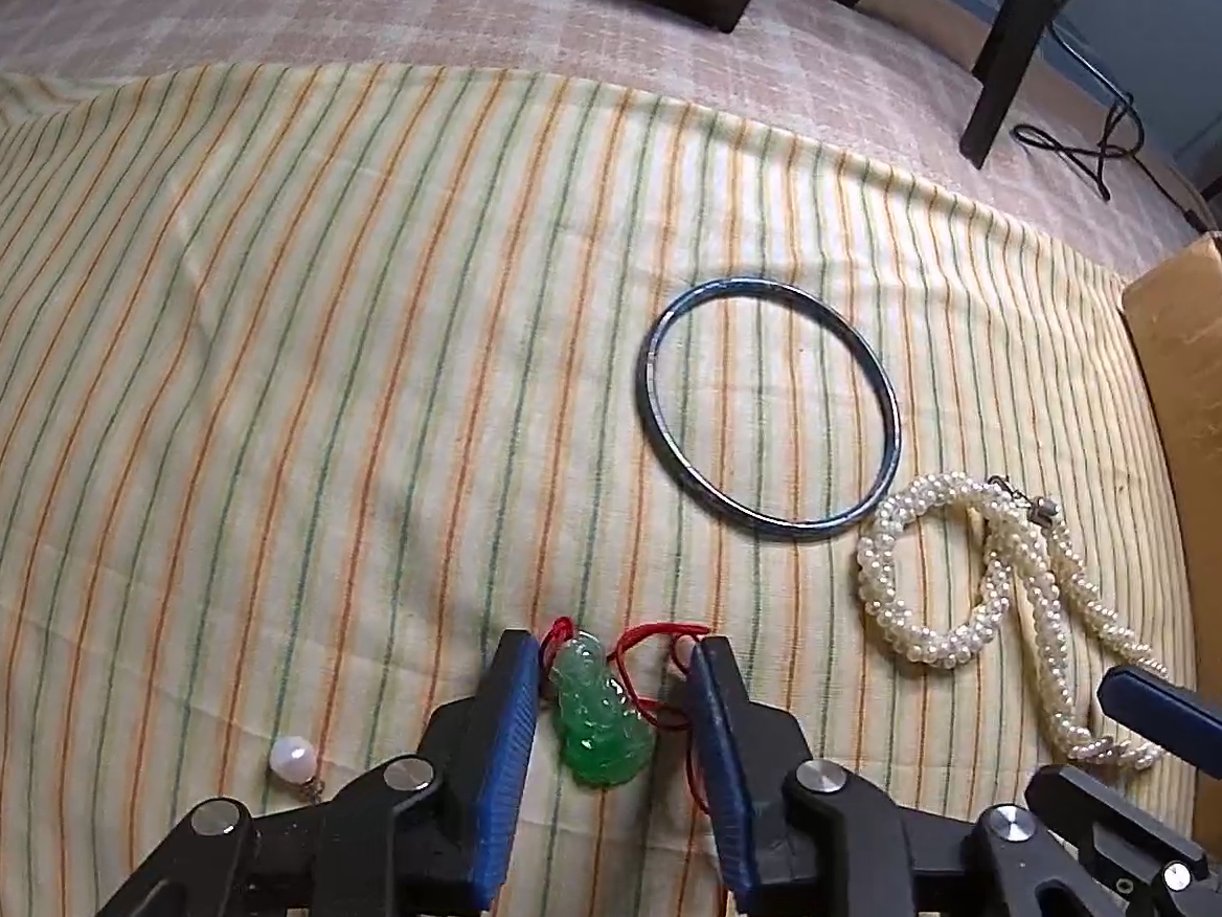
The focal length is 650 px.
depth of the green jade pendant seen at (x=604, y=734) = 11.8cm
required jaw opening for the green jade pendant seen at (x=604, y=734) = 1.5cm
